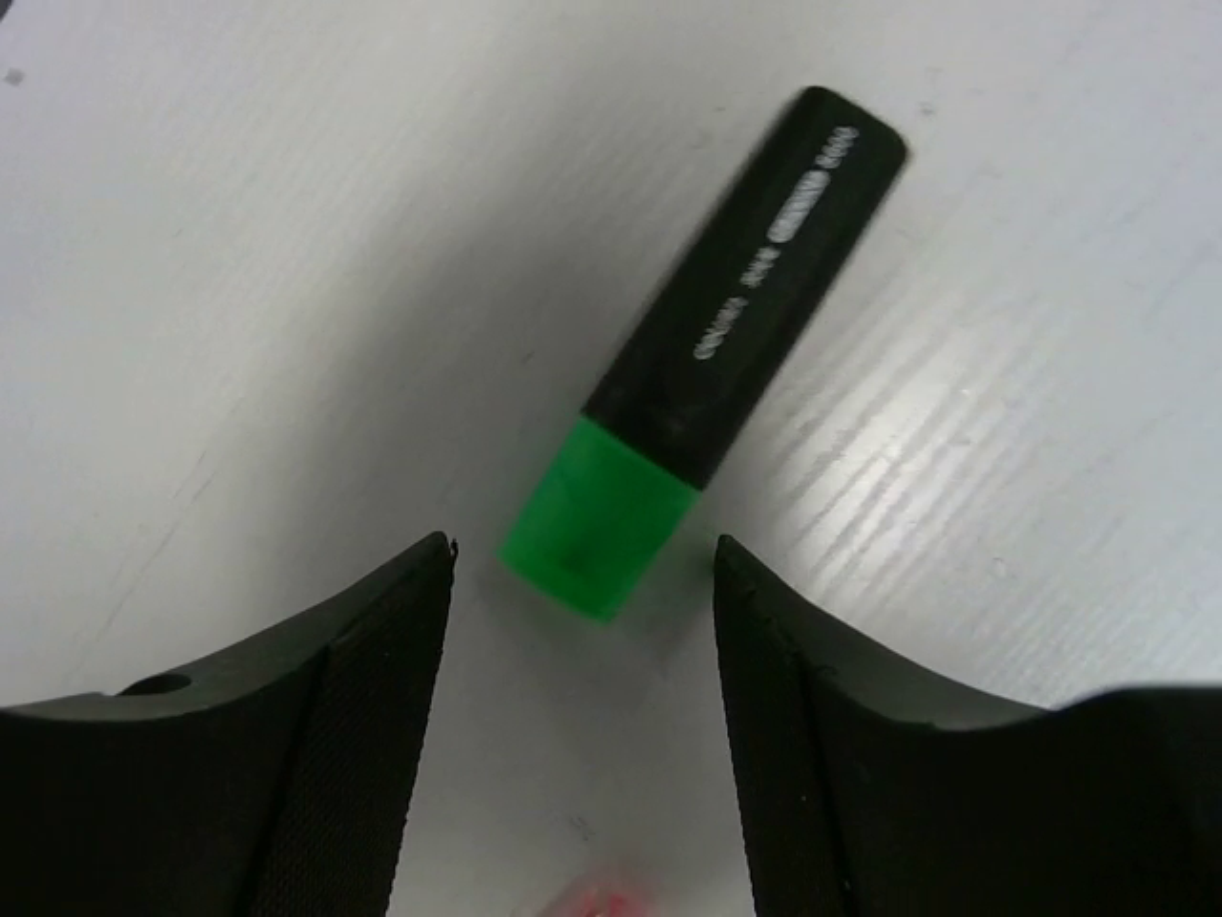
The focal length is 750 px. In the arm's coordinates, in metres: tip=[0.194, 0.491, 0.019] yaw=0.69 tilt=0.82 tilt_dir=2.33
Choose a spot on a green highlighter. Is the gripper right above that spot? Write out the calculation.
Green highlighter: at (652, 438)
Going straight down, the gripper lands at: (579, 552)
Error right in the image ≈ 0.015 m
Error up in the image ≈ 0.023 m
Image right, in the arm's axes = (cos(yaw), sin(yaw)) = (cos(0.69), sin(0.69)) = (0.771, 0.637)
Image up, in the arm's axes = (-sin(yaw), cos(yaw)) = (-0.637, 0.771)
Move = error right * image right + error up * image up = 0.015 * (0.771, 0.637) + 0.023 * (-0.637, 0.771) = (-0.003, 0.027) m
Goal = tip + move = (0.194, 0.491) + (-0.003, 0.027) = (0.191, 0.518) m
Length of the move = sqrt((-0.003)^2 + 0.027^2) = 0.027 m
Lined up (within 0.02 m)? 0.027 >= 0.02, so no
